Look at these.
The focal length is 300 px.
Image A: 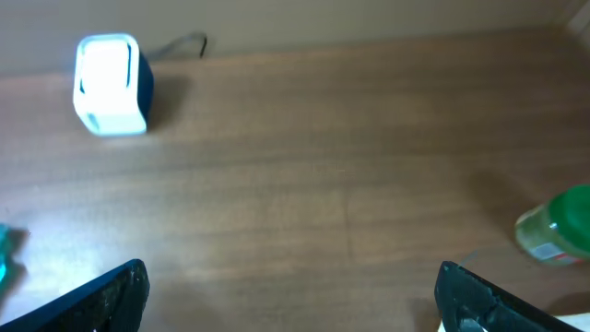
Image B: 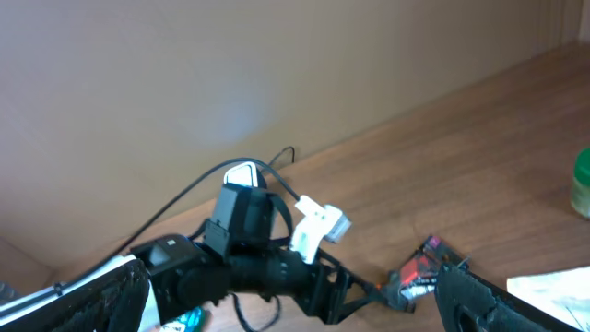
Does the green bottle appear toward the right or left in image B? right
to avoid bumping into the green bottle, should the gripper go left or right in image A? left
